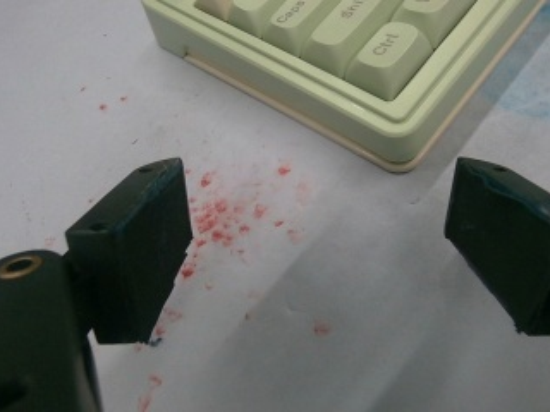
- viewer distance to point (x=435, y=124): 11.4 cm
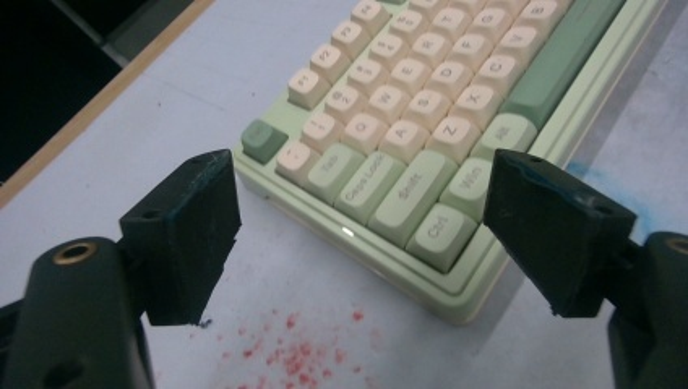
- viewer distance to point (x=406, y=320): 14.3 cm
